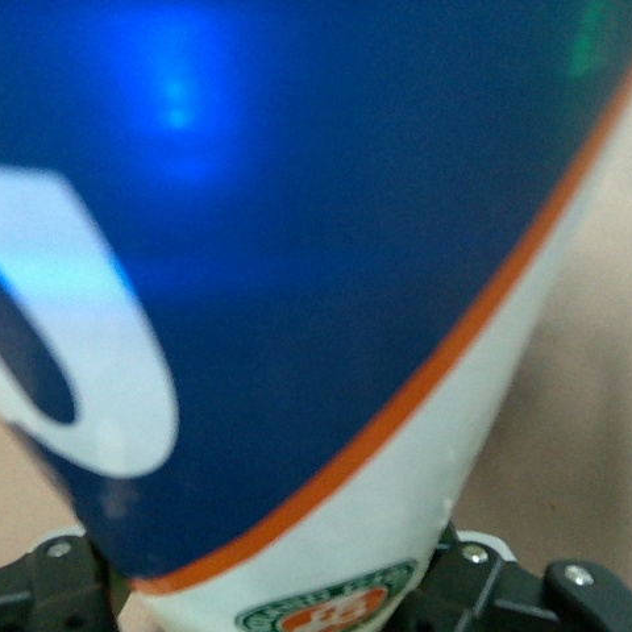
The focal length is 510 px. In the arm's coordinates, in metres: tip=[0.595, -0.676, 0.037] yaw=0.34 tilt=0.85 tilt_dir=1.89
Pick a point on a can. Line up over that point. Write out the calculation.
Can: pixel (286, 263)
Spot straight below the gripper: (286, 554)
Error right in the picture ≈ 0.004 m
Error up in the picture ≈ -0.017 m (measured in the arm's xy plane; from this camera angle, the point appears above the landing spot)
Picture right, in the arm's axes = (cos(yaw), sin(yaw)) = (cos(0.34), sin(0.34)) = (0.943, 0.333)
Picture up, in the arm's axes = (-sin(yaw), cos(yaw)) = (-0.333, 0.943)
Move = error right · picture right + error up · picture up = 0.004 · (0.943, 0.333) + (-0.017) · (-0.333, 0.943) = (0.009, -0.015) m
New position = tip + move = (0.595, -0.676) + (0.009, -0.015) = (0.604, -0.691) m
Distance to move = √(0.009² + (-0.015)²) = 0.017 m
Lined up before moving (within 0.02 m)? 0.017 < 0.02, so yes
